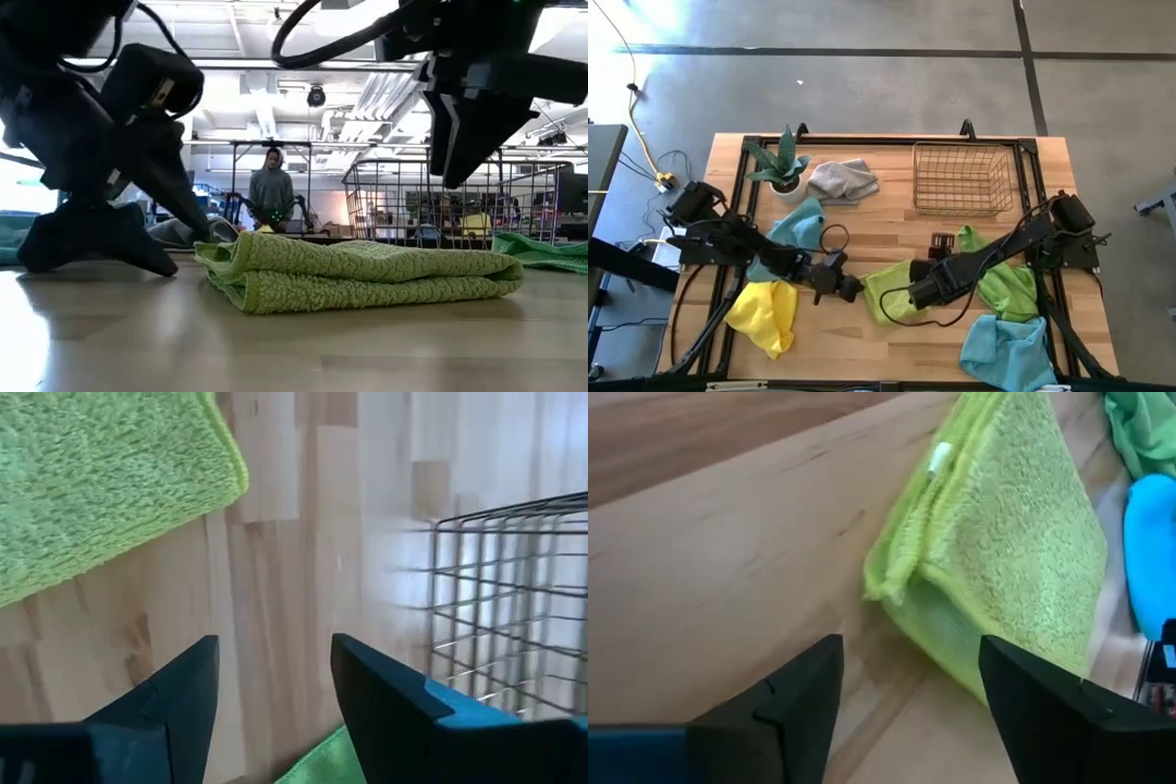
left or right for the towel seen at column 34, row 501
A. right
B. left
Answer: B
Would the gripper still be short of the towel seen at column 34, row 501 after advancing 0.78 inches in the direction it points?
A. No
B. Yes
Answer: B
